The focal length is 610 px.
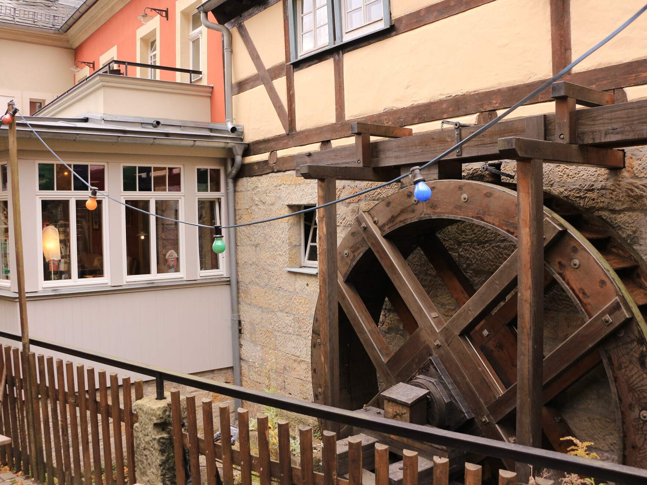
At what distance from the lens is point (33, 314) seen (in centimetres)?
674

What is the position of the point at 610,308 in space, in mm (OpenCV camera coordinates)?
(1442, 331, 3086)

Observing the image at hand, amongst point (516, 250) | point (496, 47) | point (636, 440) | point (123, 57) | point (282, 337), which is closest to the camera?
point (636, 440)

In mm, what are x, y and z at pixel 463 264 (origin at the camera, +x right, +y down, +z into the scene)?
(1117, 175, 4898)

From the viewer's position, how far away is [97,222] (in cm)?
732

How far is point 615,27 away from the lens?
3746mm

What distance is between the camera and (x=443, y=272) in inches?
193

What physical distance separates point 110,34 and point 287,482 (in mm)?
11192

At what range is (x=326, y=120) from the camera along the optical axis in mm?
6188

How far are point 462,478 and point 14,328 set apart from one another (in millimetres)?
5184

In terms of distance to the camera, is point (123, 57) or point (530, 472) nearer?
point (530, 472)

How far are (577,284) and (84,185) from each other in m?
5.76

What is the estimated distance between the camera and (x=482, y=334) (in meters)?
4.73

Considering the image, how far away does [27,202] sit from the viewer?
266 inches

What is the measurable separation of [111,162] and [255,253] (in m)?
2.01

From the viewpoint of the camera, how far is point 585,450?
3.68 metres

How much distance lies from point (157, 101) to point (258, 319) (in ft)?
10.6

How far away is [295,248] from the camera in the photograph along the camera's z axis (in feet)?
22.9

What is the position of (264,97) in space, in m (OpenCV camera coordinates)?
(-0.69, -1.70, 7.18)

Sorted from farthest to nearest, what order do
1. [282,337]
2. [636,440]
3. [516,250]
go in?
1. [282,337]
2. [516,250]
3. [636,440]

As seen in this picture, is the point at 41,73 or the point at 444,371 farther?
the point at 41,73

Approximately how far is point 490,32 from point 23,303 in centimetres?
386
